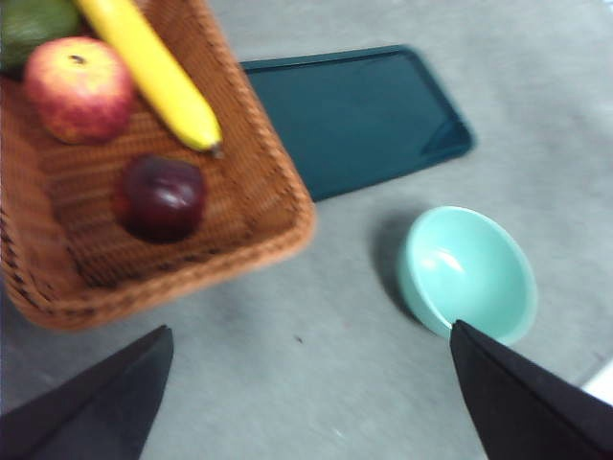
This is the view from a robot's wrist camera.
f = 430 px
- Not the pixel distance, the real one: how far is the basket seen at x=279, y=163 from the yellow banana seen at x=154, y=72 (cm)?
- ~12.2 centimeters
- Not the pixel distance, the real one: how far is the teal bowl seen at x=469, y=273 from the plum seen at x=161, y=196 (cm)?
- ~29.8 centimeters
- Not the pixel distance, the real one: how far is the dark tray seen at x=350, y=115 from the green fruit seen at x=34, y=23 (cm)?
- ~28.6 centimeters
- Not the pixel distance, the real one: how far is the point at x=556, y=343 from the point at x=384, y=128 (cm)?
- ~28.0 centimeters
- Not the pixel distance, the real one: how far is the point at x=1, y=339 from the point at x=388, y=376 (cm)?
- ~27.8 centimeters
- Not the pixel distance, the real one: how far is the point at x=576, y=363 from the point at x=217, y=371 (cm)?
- ~35.2 centimeters
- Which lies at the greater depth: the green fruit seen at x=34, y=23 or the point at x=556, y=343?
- the point at x=556, y=343
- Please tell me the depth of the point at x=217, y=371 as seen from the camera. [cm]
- ~31.6 centimeters
